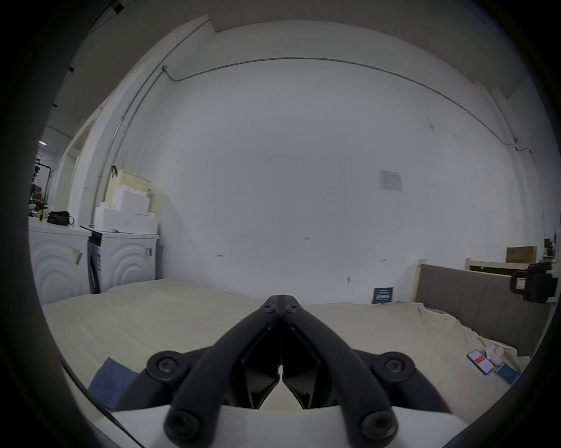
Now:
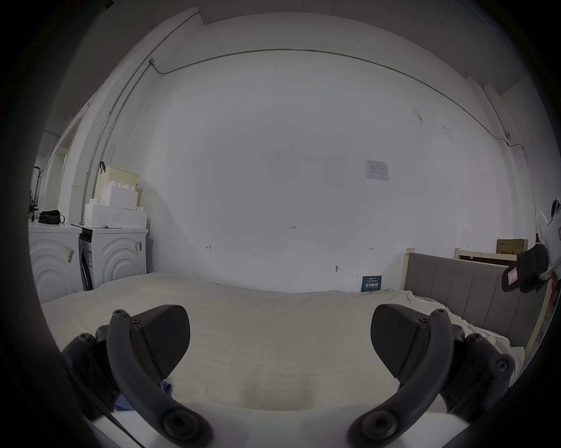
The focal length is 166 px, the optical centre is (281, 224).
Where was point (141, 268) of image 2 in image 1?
[150, 273]
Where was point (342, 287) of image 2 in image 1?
[354, 299]
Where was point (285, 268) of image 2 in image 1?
[297, 279]
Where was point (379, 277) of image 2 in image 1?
[391, 289]
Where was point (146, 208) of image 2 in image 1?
[157, 214]
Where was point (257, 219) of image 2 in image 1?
[269, 229]
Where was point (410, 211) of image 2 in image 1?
[422, 222]
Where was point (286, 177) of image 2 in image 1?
[299, 187]
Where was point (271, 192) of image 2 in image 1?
[283, 202]
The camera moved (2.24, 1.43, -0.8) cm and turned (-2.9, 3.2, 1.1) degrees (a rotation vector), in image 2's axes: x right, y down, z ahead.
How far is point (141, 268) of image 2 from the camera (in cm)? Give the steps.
Same point in image 1: (150, 273)
Lens distortion: too large to triangulate
Estimated depth ≈ 103.1 cm
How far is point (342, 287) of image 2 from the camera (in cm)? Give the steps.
Same point in image 1: (354, 299)
Lens distortion: too large to triangulate
Estimated depth ≈ 112.8 cm
